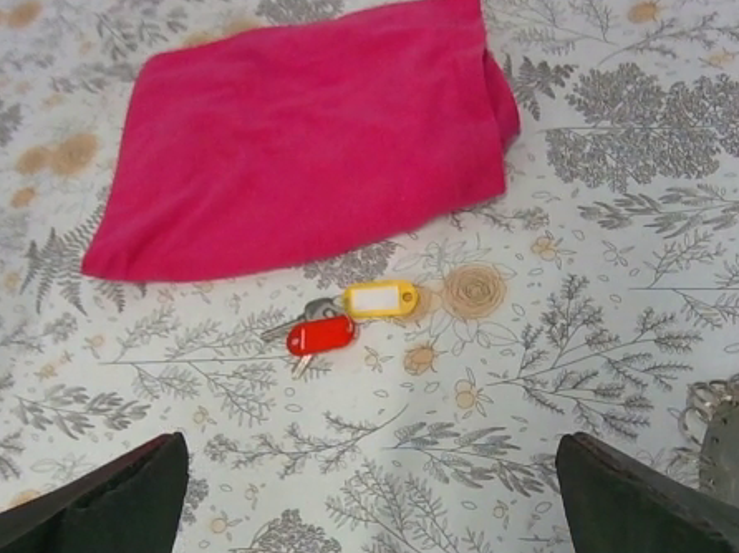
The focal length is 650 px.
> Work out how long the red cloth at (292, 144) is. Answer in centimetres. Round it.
I make the red cloth at (292, 144) about 30 centimetres.
